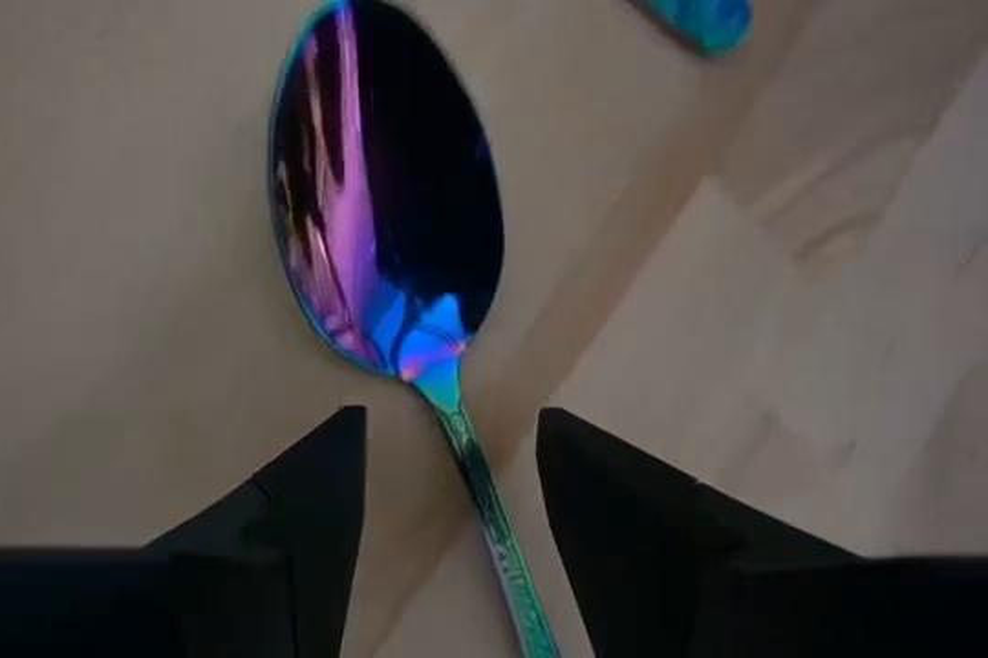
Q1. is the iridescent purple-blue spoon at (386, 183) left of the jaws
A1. Yes.

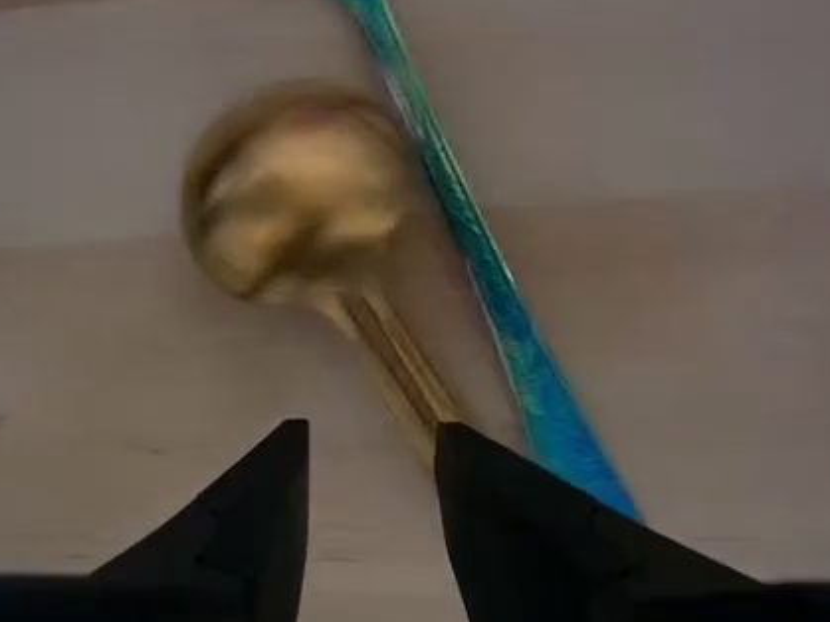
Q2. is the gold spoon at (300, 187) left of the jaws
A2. Yes.

